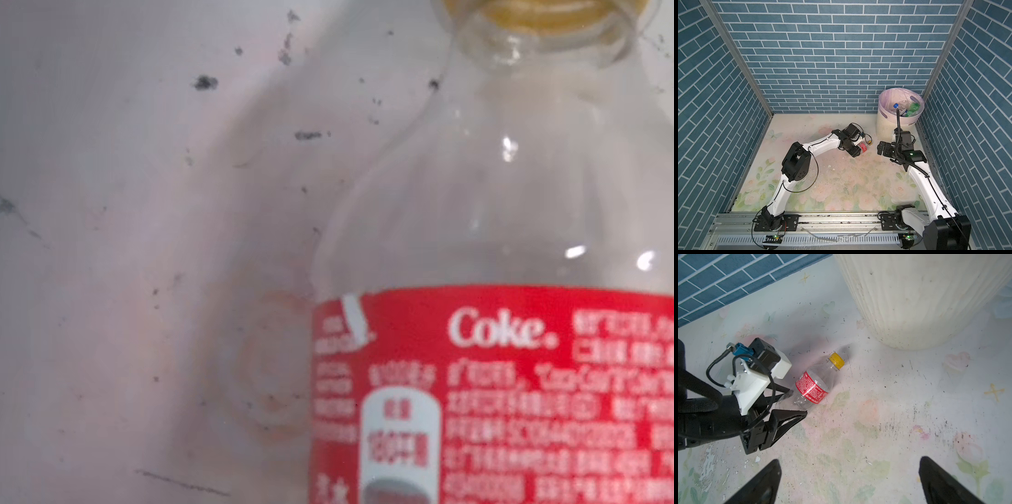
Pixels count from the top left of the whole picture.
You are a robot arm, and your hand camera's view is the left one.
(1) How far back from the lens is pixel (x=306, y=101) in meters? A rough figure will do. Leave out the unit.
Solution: 0.13
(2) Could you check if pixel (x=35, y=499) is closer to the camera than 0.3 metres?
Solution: yes
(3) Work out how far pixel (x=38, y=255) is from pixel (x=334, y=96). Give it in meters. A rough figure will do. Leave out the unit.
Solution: 0.06
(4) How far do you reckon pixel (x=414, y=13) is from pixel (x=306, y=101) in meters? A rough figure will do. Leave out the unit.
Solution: 0.03
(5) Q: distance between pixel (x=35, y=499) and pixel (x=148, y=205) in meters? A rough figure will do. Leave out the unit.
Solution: 0.05
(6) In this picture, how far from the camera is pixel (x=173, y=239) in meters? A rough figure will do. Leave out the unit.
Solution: 0.13
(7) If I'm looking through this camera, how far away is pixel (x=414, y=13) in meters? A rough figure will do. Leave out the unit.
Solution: 0.13
